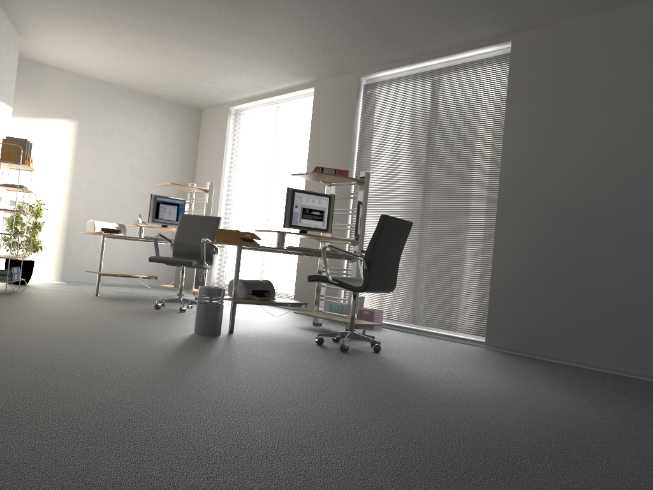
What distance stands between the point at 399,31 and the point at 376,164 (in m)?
1.56

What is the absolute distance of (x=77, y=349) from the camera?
3329 mm

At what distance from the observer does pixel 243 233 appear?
4.95 m

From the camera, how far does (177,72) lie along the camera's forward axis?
7.56 m

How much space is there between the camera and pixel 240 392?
266 centimetres

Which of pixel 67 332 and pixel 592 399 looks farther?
pixel 67 332

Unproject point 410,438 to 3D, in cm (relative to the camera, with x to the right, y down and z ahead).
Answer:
(33, 75, 220)

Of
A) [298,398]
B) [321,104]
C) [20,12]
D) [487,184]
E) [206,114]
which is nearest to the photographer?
[298,398]

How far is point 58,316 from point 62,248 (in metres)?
3.79

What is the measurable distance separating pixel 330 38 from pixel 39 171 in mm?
4529

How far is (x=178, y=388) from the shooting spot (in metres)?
2.62

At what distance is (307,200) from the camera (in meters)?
5.32

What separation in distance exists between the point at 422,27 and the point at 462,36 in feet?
1.38

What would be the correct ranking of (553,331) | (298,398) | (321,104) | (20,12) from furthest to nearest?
1. (321,104)
2. (20,12)
3. (553,331)
4. (298,398)

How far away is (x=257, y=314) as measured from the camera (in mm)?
6281

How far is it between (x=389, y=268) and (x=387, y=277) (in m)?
0.07

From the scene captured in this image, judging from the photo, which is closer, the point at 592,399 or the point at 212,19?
the point at 592,399

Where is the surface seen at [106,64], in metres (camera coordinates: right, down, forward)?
(-2.94, -2.40, 7.54)

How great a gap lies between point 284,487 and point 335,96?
609 cm

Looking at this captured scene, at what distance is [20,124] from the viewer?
7.58 meters

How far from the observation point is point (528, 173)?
5147 mm

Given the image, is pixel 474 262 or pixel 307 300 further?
pixel 307 300

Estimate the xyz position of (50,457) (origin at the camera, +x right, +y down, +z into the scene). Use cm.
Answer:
(-81, 62, 166)
